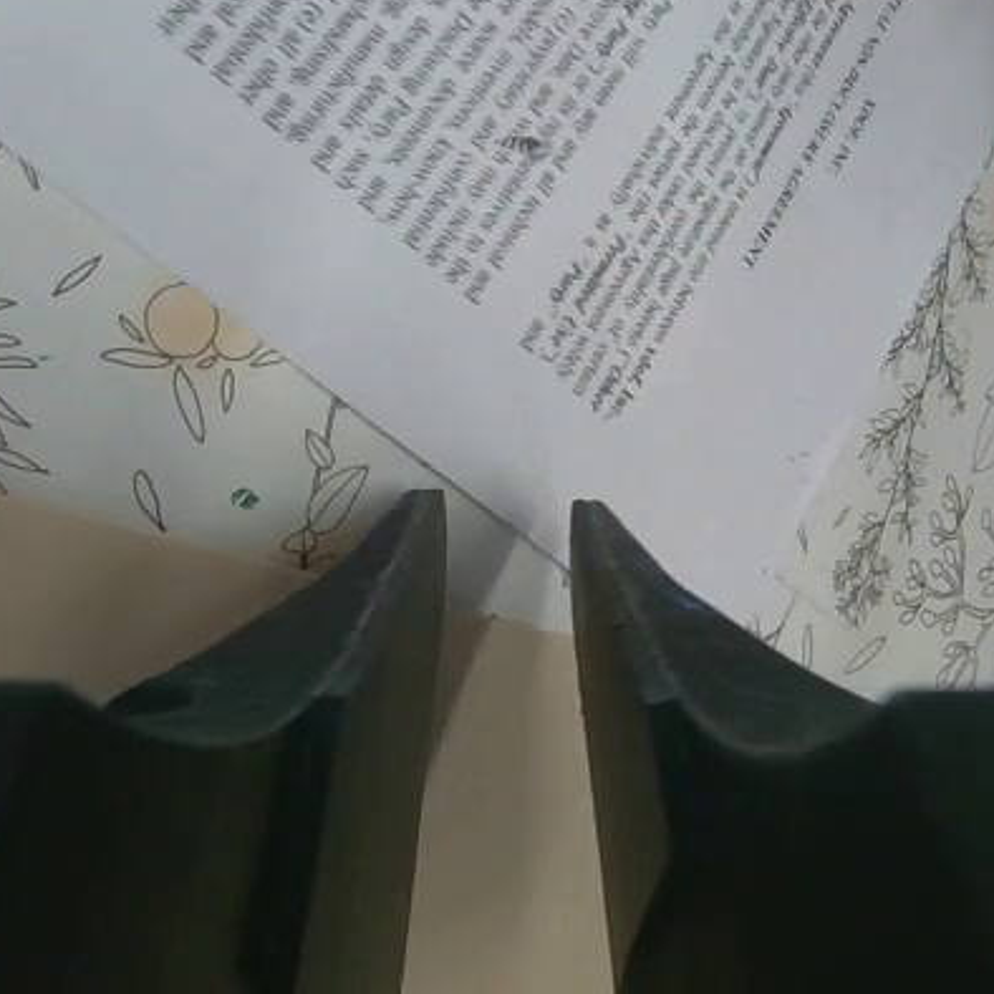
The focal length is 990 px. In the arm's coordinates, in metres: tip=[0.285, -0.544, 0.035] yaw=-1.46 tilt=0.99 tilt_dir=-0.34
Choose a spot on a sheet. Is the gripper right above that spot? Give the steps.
Sheet: at (536, 99)
Where the gripper would land: (474, 510)
Offset right in the picture ~ 0.008 m
Offset up in the picture ~ 0.064 m
Picture right, in the arm's axes = (cos(yaw), sin(yaw)) = (cos(-1.46), sin(-1.46)) = (0.111, -0.994)
Picture up, in the arm's axes = (-sin(yaw), cos(yaw)) = (0.994, 0.111)
Move = offset right * picture right + offset up * picture up = 0.008 * (0.111, -0.994) + 0.064 * (0.994, 0.111) = (0.065, -0.001) m
New position = tip + move = (0.285, -0.544) + (0.065, -0.001) = (0.350, -0.545) m
Distance to move = sqrt(0.065**2 + (-0.001)**2) = 0.065 m
Lined up (within 0.02 m)? 0.065 >= 0.02, so no
